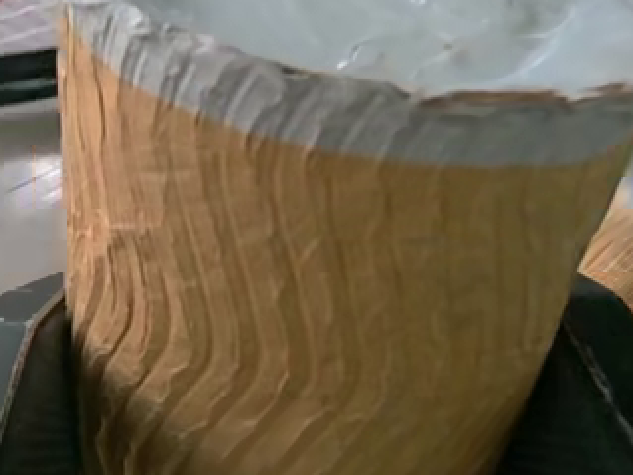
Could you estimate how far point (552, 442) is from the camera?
7.5 centimetres

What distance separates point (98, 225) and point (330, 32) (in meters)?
0.025

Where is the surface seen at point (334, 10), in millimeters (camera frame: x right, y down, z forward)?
(1, -19, 67)

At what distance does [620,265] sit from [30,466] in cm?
17.5

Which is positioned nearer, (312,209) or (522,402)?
(312,209)

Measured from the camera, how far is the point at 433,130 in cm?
5.5

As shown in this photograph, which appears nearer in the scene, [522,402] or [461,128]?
[461,128]

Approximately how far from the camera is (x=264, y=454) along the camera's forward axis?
68mm

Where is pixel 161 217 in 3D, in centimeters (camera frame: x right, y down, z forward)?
(-1.2, -0.2, 6.0)

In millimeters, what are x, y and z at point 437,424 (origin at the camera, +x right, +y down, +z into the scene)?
(10, 16, 69)

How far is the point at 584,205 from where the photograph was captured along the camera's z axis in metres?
0.065

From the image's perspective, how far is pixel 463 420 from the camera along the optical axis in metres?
0.071

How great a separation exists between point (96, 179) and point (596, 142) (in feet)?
0.127

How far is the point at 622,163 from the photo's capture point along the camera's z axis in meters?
0.067

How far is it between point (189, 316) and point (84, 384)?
19mm

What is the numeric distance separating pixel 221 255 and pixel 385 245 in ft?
0.040

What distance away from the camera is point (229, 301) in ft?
0.201

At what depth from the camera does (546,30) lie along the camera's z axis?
0.228 feet

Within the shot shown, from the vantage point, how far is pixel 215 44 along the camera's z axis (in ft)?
0.175
